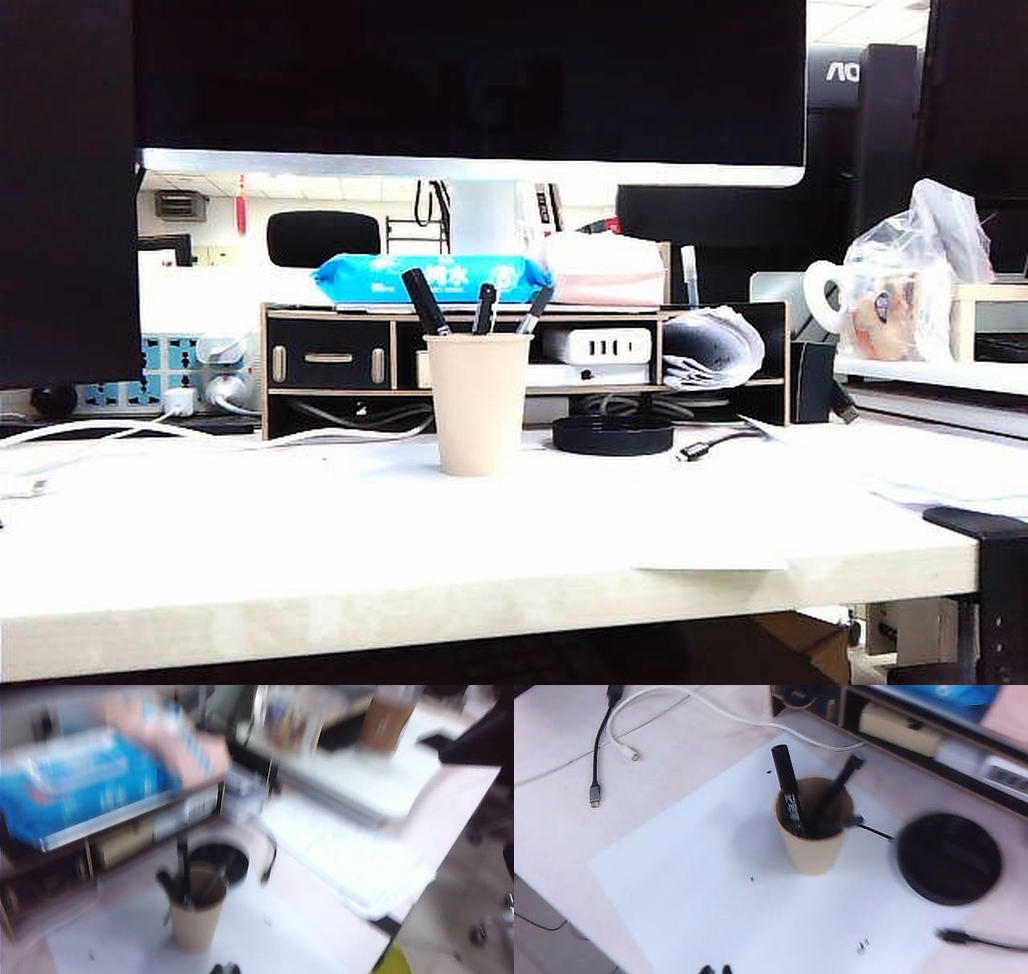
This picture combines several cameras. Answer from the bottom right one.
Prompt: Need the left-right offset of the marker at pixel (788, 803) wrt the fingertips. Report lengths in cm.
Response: right: 3.0 centimetres

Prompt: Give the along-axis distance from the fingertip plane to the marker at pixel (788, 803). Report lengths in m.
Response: 0.286 metres

